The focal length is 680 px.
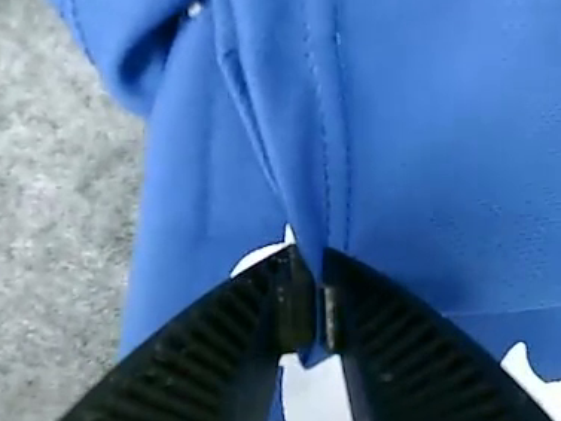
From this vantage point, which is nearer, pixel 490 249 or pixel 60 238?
pixel 490 249

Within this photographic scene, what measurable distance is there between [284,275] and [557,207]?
6.4cm

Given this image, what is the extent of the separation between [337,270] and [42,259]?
91 millimetres

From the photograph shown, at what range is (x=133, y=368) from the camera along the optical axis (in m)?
0.099

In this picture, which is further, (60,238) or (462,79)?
(60,238)

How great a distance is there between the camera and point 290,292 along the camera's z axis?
123 millimetres

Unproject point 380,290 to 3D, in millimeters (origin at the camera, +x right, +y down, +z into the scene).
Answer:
(17, 14, 116)

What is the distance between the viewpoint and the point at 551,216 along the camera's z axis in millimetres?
144

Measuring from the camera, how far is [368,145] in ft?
0.462

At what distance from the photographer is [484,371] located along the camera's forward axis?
0.094m

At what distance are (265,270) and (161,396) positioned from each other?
0.036 metres

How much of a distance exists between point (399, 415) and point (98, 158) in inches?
4.28

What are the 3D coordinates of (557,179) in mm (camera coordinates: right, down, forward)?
(60, -7, 142)

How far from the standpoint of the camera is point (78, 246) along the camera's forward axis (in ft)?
0.592

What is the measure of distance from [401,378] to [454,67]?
0.226 ft

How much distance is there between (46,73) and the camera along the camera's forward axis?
6.33 inches

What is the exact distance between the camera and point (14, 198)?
0.572 feet

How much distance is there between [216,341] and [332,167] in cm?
4.9

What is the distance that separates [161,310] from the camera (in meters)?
0.154

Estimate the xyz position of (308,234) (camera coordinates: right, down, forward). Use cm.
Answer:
(0.6, 0.5, 14.0)
